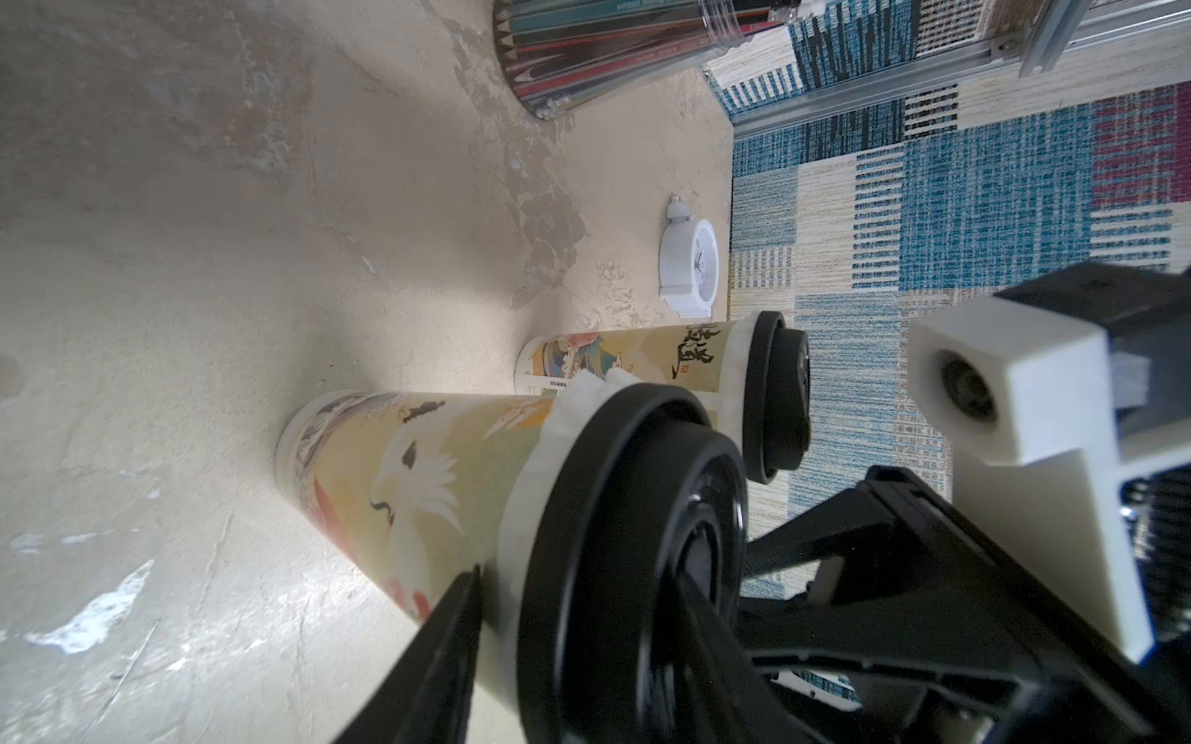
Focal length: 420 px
- A time-of-flight sensor at the camera times light round trips. Which gives the shorter round trip: the black lid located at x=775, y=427 or the white clock?
- The black lid.
- In a depth map coloured red for near and blue for far, would the black lid be redder than the white clock?
- Yes.
- Would the black lid be on the left or right hand side of a person facing the camera head-on?
- Left.
- Drag the black lid horizontally toward the nearest side edge of the frame. Which of its sides is at the front, right or left?
- Right.
